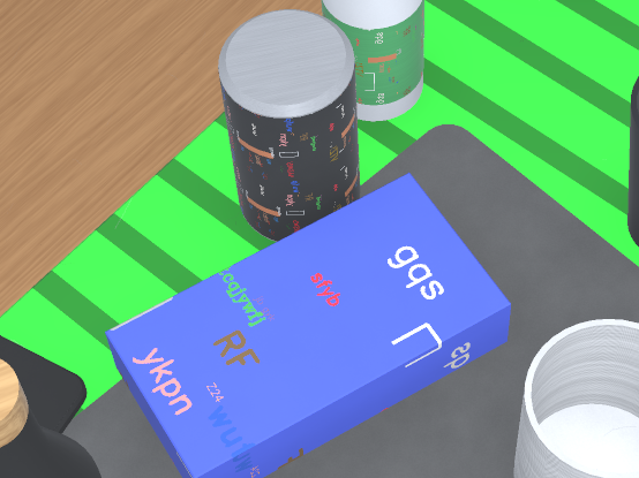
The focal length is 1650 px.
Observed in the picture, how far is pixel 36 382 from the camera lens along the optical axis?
833 mm

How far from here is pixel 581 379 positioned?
794mm

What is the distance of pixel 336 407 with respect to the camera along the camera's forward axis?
2.596 ft

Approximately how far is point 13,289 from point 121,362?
110.8 centimetres

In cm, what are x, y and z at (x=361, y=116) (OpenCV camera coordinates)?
(2.3, -6.8, 92.0)

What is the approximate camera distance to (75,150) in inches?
78.29

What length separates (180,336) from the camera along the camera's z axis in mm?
807

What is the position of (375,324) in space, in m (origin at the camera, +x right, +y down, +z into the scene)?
(0.027, 0.042, 0.806)

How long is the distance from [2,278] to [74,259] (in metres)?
1.041

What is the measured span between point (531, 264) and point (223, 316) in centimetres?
17.0

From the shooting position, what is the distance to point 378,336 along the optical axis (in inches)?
31.59

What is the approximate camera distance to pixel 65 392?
2.723 ft

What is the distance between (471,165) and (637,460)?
193 millimetres

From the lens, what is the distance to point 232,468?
781mm
